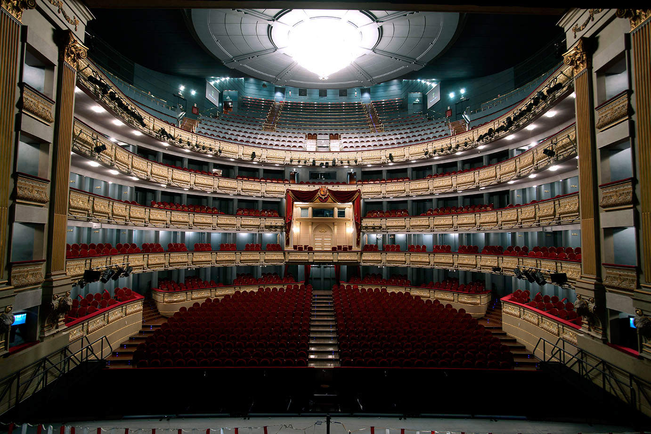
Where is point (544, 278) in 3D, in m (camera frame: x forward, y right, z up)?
(10.37, 7.38, -2.08)

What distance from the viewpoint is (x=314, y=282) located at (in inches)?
861

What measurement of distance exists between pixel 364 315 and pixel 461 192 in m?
10.6

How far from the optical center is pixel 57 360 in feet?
24.5

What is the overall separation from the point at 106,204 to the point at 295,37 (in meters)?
12.8

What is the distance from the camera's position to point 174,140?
17.9 m

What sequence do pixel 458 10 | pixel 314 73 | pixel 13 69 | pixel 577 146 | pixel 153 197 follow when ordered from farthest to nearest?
pixel 314 73 → pixel 153 197 → pixel 577 146 → pixel 13 69 → pixel 458 10

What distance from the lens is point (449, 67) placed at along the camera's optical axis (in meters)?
21.5

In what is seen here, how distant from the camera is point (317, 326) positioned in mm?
13312

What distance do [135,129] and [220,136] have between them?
9.19m

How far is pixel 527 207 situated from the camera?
1230 centimetres

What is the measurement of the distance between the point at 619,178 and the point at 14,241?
14805mm

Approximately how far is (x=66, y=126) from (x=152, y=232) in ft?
30.8

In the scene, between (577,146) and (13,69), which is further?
(577,146)

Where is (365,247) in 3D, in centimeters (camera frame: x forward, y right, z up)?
(2097, 274, -208)

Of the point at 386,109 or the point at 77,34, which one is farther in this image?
the point at 386,109

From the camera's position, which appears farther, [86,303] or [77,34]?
[86,303]

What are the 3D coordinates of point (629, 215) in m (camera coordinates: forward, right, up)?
(6.66, 6.56, 0.04)

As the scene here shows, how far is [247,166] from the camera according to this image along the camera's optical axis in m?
23.1

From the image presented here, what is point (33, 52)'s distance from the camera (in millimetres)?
7141

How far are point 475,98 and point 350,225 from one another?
533 inches

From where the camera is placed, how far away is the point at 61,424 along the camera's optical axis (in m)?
6.85

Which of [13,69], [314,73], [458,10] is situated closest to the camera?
[458,10]
